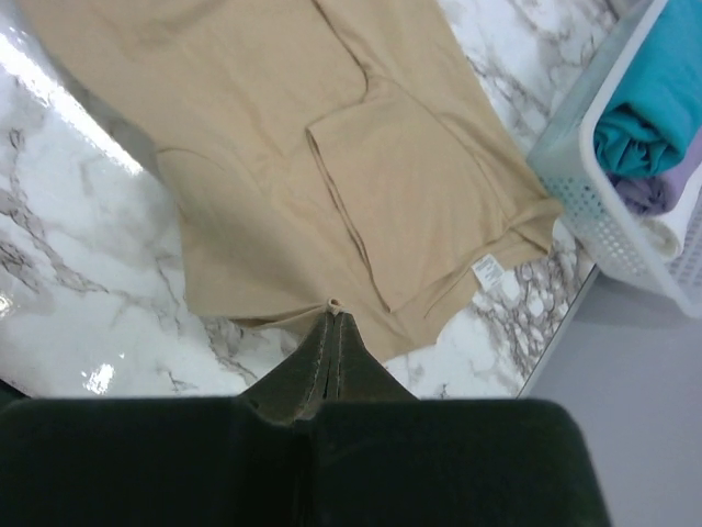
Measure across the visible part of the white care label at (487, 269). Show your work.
True size ≈ 2.9 cm
Edges: (480, 259), (496, 283)
Size in the image = sqrt((496 - 480)^2 + (283 - 259)^2) = 29 px
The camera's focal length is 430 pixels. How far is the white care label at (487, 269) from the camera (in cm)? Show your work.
Depth = focal length * true size / size in the image = 430 * 2.9 / 29 = 43.0 cm
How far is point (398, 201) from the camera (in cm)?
39.5
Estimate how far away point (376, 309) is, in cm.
38.7
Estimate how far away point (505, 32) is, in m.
0.463
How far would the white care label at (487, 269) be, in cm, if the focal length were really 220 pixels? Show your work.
Depth = focal length * true size / size in the image = 220 * 2.9 / 29 = 22.0 cm
